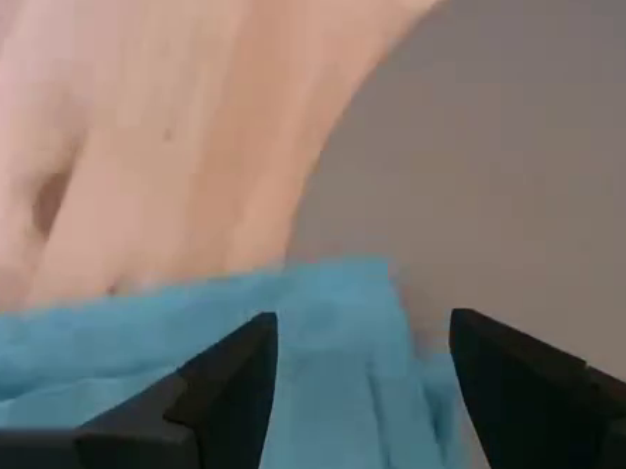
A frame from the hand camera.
EE-frame vertical error the light blue cloth napkin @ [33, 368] (cm) = 2.8 down
the light blue cloth napkin left/right of gripper = left
fingers to the light blue cloth napkin forward along the gripper's pointing direction (cm) = 2.4
